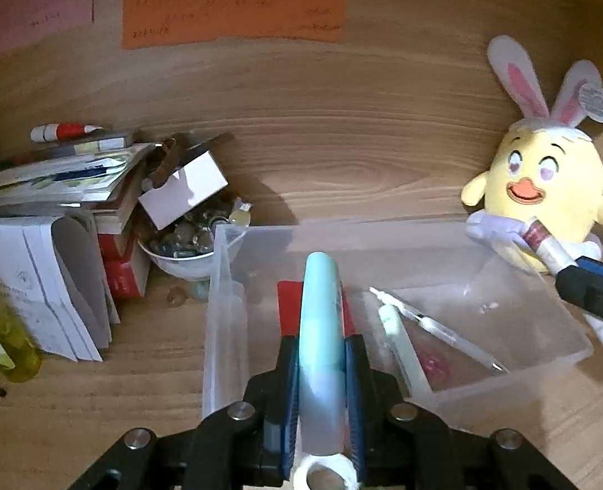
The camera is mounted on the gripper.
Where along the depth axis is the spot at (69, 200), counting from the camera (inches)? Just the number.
7.4

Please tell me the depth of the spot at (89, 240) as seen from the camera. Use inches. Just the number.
8.8

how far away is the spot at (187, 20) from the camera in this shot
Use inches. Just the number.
9.8

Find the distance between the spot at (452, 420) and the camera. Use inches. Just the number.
7.5

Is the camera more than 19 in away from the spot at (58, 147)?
Nope.

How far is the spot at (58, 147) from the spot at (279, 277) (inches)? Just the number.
9.7

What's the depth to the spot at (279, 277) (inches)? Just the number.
11.6

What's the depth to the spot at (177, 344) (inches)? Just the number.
10.3

